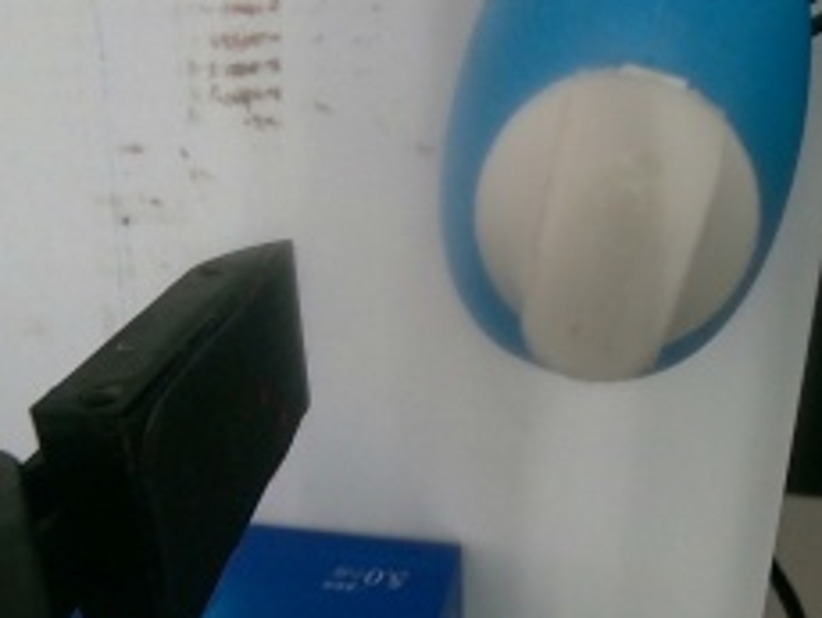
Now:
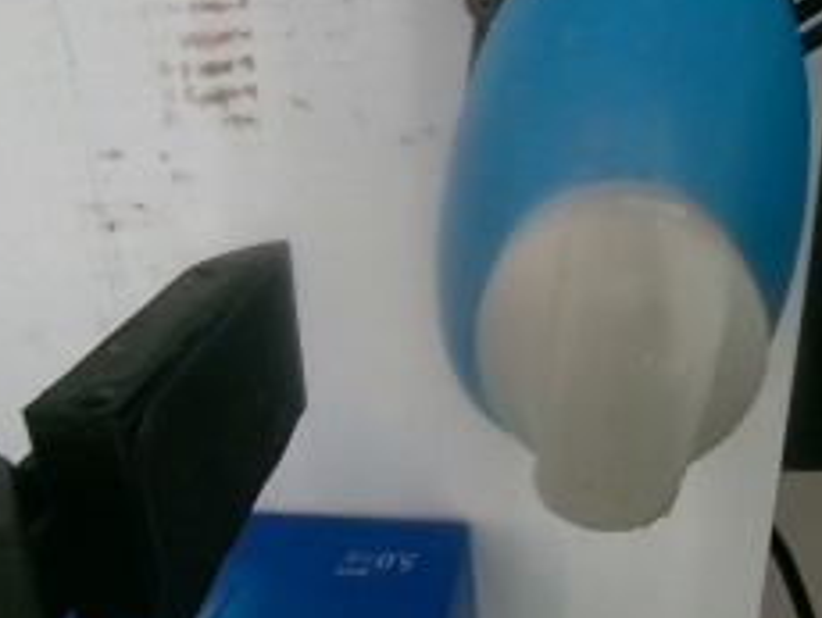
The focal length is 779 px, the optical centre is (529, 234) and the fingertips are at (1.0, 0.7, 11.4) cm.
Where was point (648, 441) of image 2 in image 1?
[635, 287]
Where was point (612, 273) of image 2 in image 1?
[610, 129]
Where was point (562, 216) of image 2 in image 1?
[564, 85]
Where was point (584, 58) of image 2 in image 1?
out of view
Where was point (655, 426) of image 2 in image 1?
[643, 273]
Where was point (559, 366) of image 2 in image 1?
[553, 211]
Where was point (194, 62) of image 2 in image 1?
[222, 62]
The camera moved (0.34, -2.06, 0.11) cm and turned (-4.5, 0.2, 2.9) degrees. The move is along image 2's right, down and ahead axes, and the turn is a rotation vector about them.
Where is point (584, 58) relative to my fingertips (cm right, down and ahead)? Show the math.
In image 1: out of view, so can't triangulate
Depth ≈ 11.5 cm
Right of the camera = (x - centre x) · depth / focal length = (584 - 529) · 11.5 / 779 = 0.8 cm
Down from the camera = (y - centre y) · depth / focal length = (58 - 234) · 11.5 / 779 = -2.6 cm
From the fingertips = (right, down, depth) - fingertips = (0.8, -2.6, 11.5) - (1.0, 0.7, 11.4) = (-0.2, -3.3, 0.1) cm
Would closing now pinch that exact spot? no
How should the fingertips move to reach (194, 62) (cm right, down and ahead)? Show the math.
In image 1: (222, 62)
Lens distortion: small
With the camera's turn undone = (222, 62) rotated by (4.5, -0.2, -2.9) degrees = (203, 13)
Shift in y = 13 - 62 = -49 px
Pixels from centre = 13 - 234 = -221 px
Depth = (focal length · move down - pixels from centre · move ahead) / shift = (779 · (-2.06) - (-221) · 0.11) / (-49) = (-1604.74 - (-24.31)) / (-49) = -1580.43 / (-49) = 32.3 cm
Right of the camera = (x - centre x) · depth / focal length = (194 - 529) · 32.3 / 779 = -13.9 cm
Down from the camera = (y - centre y) · depth / focal length = (62 - 234) · 32.3 / 779 = -7.1 cm
From the fingertips = (right, down, depth) - fingertips = (-13.9, -7.1, 32.3) - (1.0, 0.7, 11.4) = (-14.9, -7.8, 20.9) cm
Would closing now pinch that exact spot? no
